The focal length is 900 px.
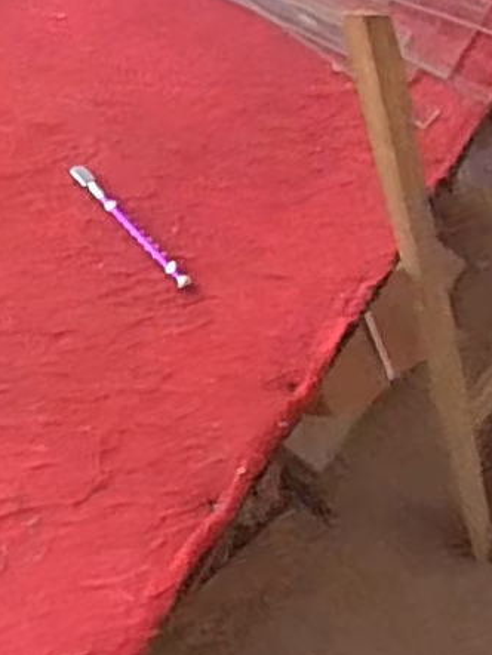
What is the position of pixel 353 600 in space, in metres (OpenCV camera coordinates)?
(0.173, 0.444, 1.532)

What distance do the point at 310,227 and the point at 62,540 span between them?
360mm

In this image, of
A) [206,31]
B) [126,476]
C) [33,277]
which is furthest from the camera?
[206,31]

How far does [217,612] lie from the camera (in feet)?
4.89

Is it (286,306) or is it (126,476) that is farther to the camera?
(286,306)

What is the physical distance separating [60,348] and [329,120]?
0.36 meters

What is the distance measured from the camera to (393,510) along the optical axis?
153.7 cm

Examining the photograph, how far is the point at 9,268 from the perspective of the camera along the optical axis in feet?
2.66

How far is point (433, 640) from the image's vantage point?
1.54 m

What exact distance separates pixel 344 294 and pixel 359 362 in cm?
67.5

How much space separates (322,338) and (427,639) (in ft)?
2.97

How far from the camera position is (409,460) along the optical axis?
1.53m

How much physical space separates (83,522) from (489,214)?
1311mm

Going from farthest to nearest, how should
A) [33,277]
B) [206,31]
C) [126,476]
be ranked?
[206,31], [33,277], [126,476]

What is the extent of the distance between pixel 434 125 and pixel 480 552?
0.86 meters

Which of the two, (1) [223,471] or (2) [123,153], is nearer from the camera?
(1) [223,471]

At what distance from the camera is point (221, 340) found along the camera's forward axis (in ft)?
2.62

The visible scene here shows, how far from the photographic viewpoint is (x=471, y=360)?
63.31 inches

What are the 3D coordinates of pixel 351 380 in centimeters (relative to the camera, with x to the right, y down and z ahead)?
(17.2, 8.4, 150.5)

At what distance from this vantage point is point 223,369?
2.588ft

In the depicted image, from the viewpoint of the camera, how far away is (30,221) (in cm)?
83.7

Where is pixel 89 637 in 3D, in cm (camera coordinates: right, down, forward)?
(-12.0, 23.4, 69.9)

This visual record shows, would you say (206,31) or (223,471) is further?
(206,31)
